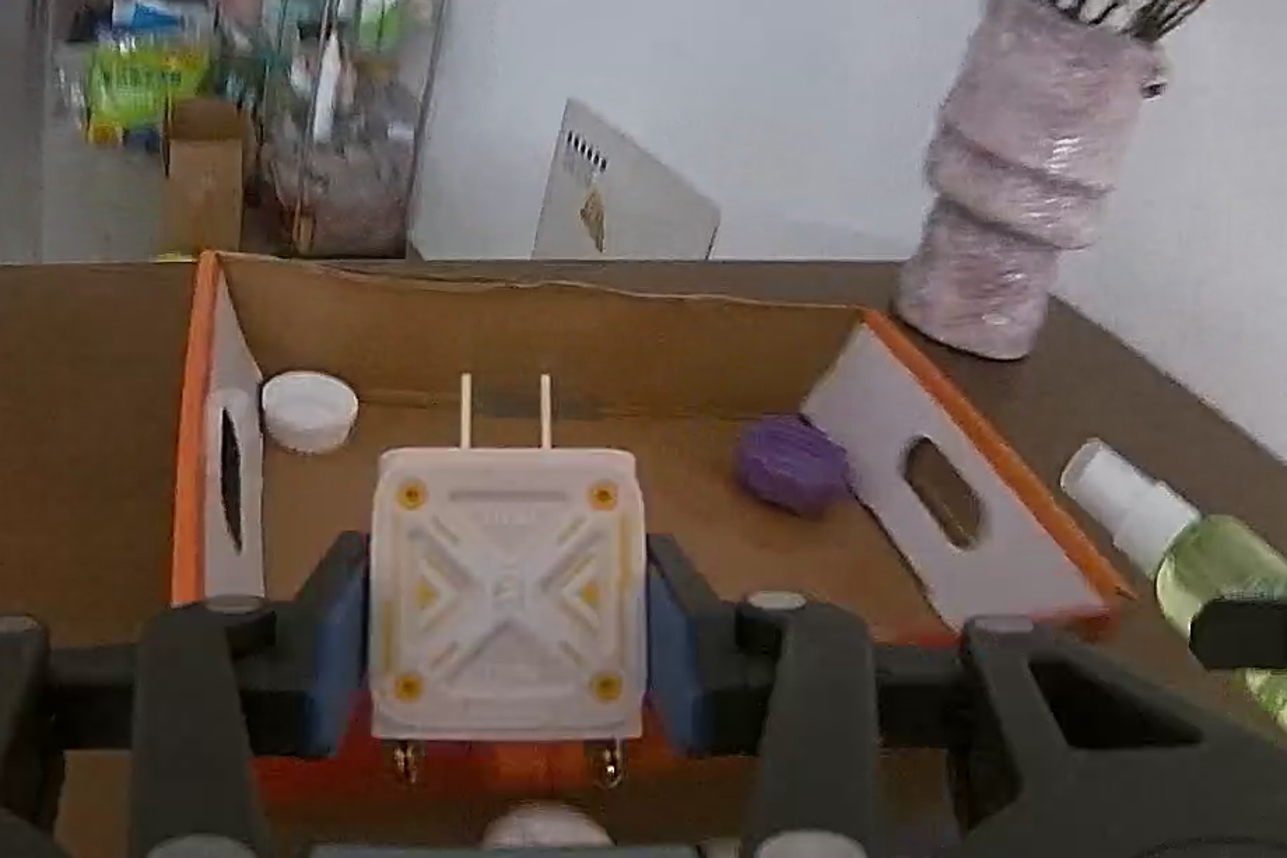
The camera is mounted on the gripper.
Q1. Which wording, closer to or farther from, turns 'the white square plug adapter is ___ the lens than the white cap located at x=308, y=413' into an incorrect statement? Format: JSON
A1. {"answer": "farther from"}

Q2. In the camera image, which way should you not move to go from the purple lid toward the white cap located at x=308, y=413, left or right? Format: JSON
A2. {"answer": "right"}

Q3. If the white cap located at x=308, y=413 and the white square plug adapter were slid sideways until both sat on one line of sight from the camera, which would be hidden behind the other, the white square plug adapter or the white cap located at x=308, y=413? Format: JSON
A3. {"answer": "the white cap"}

Q4. If the white square plug adapter and the purple lid were packed into a tray keeping their left-to-right order from the photo, which end would the purple lid go in, right or left? Format: JSON
A4. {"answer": "right"}

Q5. To place a cup beside the white square plug adapter on the side away from the white cap located at x=308, y=413, should it go right or left of the white square plug adapter in the image? Format: JSON
A5. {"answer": "right"}

